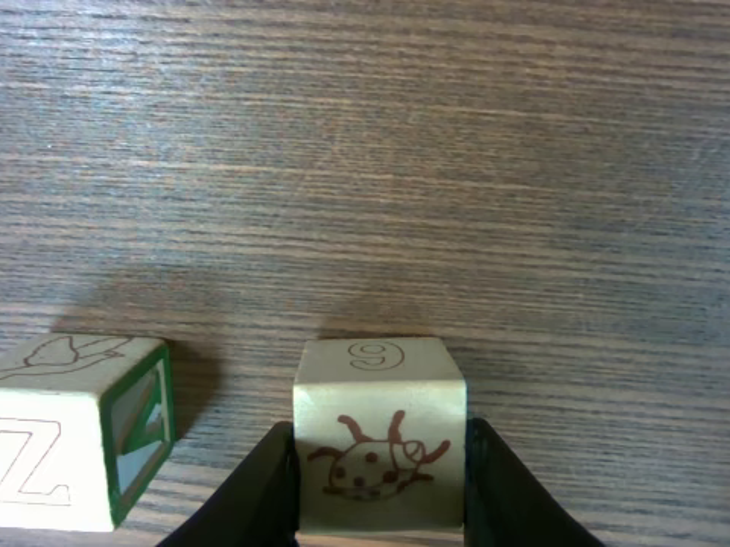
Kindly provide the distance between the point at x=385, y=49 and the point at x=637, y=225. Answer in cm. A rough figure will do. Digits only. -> 7
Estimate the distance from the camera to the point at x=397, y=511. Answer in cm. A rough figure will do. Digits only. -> 9
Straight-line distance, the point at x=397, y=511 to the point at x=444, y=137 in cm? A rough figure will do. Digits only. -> 7
